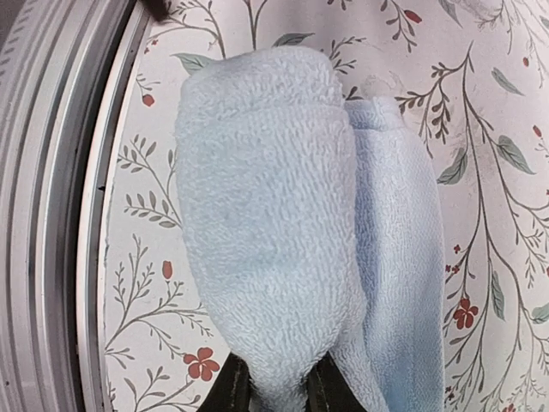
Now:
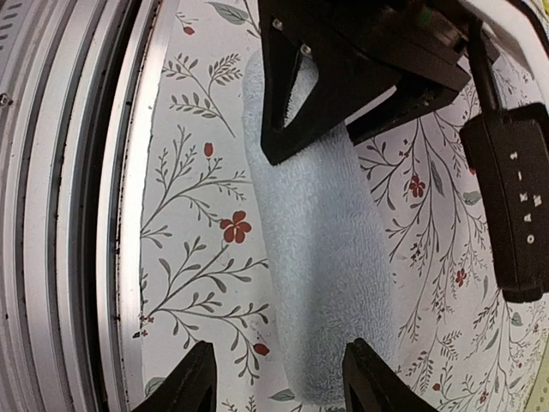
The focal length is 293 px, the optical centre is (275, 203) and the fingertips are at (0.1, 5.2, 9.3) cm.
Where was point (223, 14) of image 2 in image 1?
[192, 69]
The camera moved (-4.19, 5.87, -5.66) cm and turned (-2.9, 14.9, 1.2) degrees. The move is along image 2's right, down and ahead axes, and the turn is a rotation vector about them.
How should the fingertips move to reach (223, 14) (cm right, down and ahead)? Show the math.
In image 1: (192, 69)
Lens distortion: large, but it has little effect on this depth
Corrected for the turn = (192, 69) rotated by (2.9, -14.9, -1.2) degrees = (94, 36)
Disparity in x = 94 - 223 = -129 px
Pixels from centre = 94 - 275 = -181 px
Depth = (focal length · move right - pixels from centre · move ahead) / disparity = (293 · (-4.19) - (-181) · (-5.66)) / (-129) = (-1227.67 - 1024.46) / (-129) = -2252.13 / (-129) = 17.5 cm
Right of the camera ≈ -3.7 cm
Down from the camera ≈ -13.4 cm
Offset = (right, down, depth) - fingertips = (-3.7, -13.4, 17.5) - (0.1, 5.2, 9.3) = (-3.8, -18.6, 8.2) cm
If I closed now, would that point be between the fingertips? no
